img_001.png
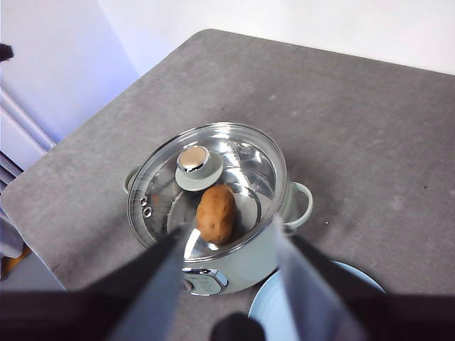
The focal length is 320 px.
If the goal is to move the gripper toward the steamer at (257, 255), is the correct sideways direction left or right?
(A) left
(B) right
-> B
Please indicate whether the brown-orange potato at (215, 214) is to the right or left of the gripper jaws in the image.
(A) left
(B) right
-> A
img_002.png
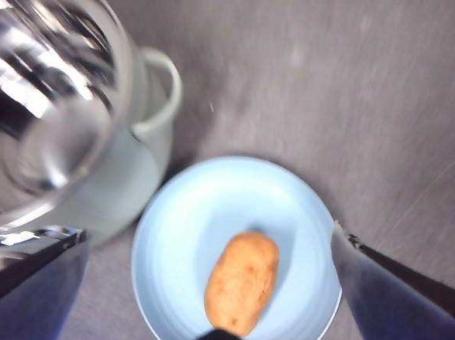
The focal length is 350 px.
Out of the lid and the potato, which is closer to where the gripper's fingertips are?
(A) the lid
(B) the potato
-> B
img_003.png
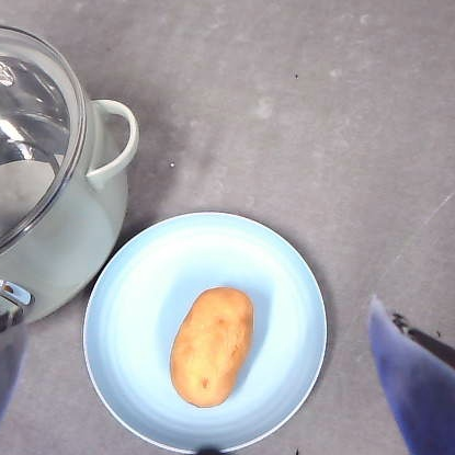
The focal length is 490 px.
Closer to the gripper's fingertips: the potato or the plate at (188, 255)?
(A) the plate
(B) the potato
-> B
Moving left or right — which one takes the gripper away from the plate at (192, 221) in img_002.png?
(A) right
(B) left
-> A
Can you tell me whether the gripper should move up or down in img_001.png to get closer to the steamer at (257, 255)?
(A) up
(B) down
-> B
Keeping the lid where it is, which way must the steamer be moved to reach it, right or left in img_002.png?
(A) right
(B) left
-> B
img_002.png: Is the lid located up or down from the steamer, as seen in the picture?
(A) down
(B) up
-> B
